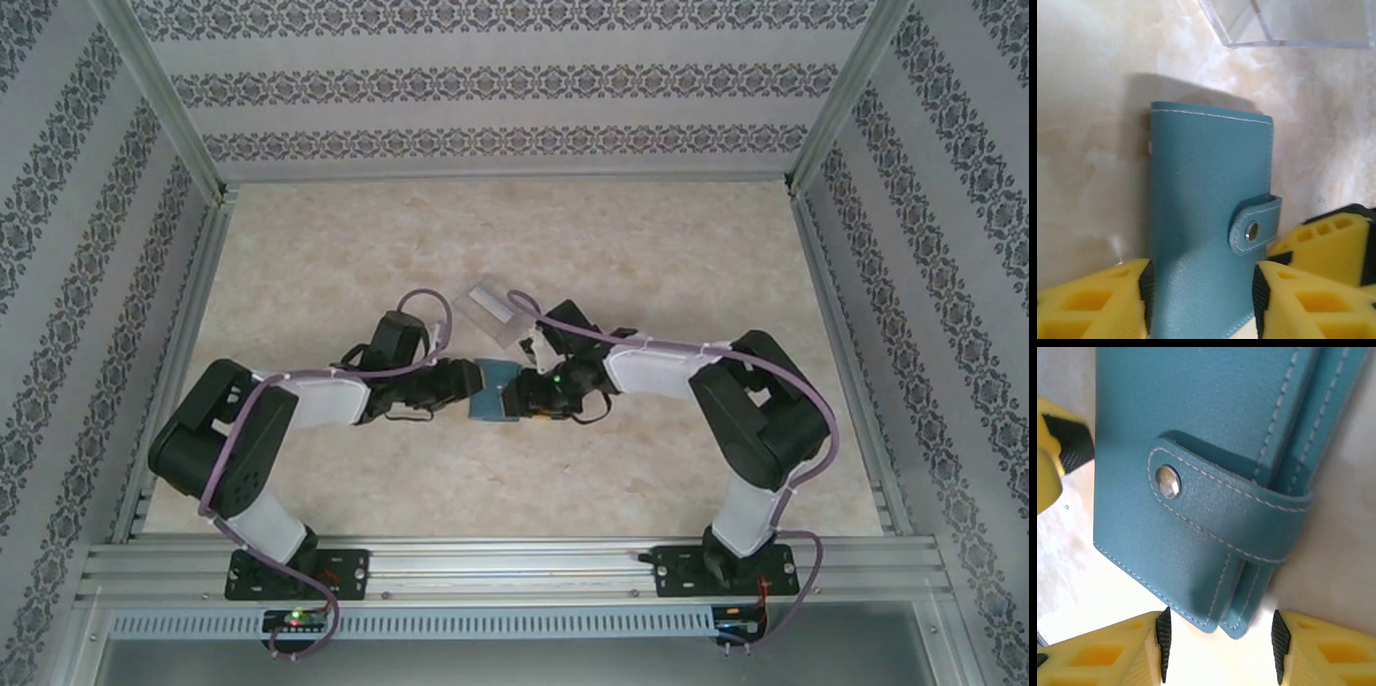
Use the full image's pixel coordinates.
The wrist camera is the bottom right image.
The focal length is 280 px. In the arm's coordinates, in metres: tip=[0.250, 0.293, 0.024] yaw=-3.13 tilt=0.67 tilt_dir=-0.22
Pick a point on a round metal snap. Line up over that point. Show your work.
Round metal snap: at (1168, 481)
Where the gripper would land: (1221, 624)
Offset right in the picture ≈ -0.013 m
Offset up in the picture ≈ 0.048 m
Picture right, in the arm's axes = (cos(yaw), sin(yaw)) = (cos(-3.13), sin(-3.13)) = (-1.000, -0.012)
Picture up, in the arm's axes = (-sin(yaw), cos(yaw)) = (0.012, -1.000)
Move = offset right × picture right + offset up × picture up = -0.013 × (-1.000, -0.012) + 0.048 × (0.012, -1.000) = (0.014, -0.048) m
Goal = tip + move = (0.250, 0.293) + (0.014, -0.048) = (0.264, 0.245) m
Length of the move = √(0.014² + (-0.048)²) = 0.050 m
Lined up before the move (within 0.02 m)? 0.050 ≥ 0.02, so no
